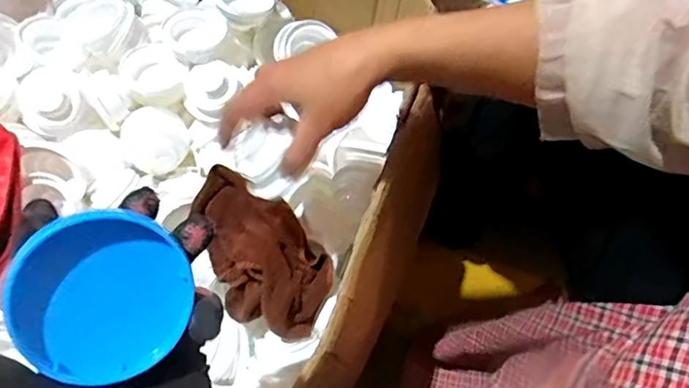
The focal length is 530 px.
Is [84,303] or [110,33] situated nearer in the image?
[84,303]

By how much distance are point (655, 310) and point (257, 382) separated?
1.152 ft

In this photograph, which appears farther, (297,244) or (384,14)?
(384,14)

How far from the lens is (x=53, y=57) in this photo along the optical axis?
59.9cm

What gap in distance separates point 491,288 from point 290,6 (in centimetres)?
51.0

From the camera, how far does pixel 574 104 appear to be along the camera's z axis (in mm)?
357

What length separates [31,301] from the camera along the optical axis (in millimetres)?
244

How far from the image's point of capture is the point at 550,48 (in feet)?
1.128

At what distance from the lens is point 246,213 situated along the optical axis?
1.697 ft

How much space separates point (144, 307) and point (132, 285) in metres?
0.013

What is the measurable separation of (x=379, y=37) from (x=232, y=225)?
0.807 ft

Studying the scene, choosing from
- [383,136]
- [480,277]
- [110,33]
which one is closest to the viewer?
[383,136]

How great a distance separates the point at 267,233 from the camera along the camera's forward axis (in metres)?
0.499

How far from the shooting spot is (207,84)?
60.6cm

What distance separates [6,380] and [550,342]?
1.452 feet

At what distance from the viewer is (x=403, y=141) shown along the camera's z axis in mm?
459

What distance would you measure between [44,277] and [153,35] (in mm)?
474

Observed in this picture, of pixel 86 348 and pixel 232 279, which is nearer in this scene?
pixel 86 348

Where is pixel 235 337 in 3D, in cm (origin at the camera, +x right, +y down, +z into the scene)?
(-11.4, 15.0, 55.6)

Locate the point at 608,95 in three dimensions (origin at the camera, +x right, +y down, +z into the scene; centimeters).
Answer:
(17.0, -6.3, 34.2)

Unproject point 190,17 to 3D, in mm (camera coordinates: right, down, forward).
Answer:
(-185, -211, 638)

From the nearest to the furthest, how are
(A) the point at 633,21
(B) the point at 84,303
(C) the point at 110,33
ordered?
1. (B) the point at 84,303
2. (A) the point at 633,21
3. (C) the point at 110,33

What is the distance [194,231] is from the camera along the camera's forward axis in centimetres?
26.8
